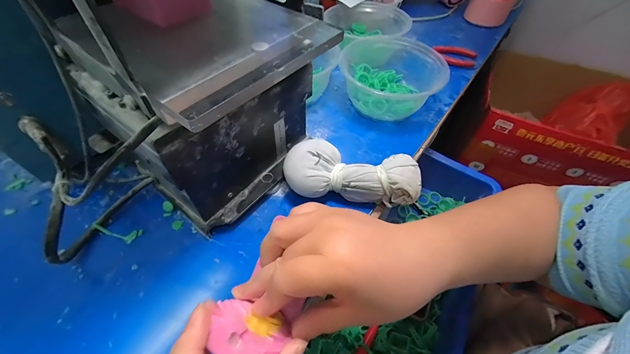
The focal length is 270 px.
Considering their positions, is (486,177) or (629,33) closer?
(486,177)

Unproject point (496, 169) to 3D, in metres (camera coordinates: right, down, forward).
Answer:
(0.409, -0.017, 0.611)

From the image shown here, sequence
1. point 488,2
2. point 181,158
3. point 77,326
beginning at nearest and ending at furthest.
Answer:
1. point 181,158
2. point 77,326
3. point 488,2

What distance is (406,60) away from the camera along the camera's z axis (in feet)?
1.29

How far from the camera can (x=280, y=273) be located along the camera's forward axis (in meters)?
0.16

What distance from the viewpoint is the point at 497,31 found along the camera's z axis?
531mm

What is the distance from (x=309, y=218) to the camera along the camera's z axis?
187 mm

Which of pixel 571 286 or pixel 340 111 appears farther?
pixel 340 111

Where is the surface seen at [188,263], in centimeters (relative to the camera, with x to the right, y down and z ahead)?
(-11.5, 7.9, 24.8)

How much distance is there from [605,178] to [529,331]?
14.94 inches

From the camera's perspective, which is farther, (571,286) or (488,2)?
(488,2)

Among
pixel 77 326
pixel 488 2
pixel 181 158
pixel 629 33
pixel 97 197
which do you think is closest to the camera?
pixel 181 158

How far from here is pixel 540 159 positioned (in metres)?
0.54

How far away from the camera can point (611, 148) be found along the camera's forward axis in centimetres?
47.4

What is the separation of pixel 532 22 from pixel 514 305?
745mm

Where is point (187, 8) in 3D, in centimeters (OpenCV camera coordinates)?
(-9.0, -11.9, 19.2)

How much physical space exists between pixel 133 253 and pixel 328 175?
0.639 ft

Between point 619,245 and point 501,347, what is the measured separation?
197mm

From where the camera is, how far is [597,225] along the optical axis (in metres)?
0.22

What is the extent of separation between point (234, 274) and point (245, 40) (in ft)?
0.62

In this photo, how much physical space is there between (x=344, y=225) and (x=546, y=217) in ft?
0.71

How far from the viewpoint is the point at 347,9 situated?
0.45m

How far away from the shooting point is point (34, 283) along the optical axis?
0.768 feet
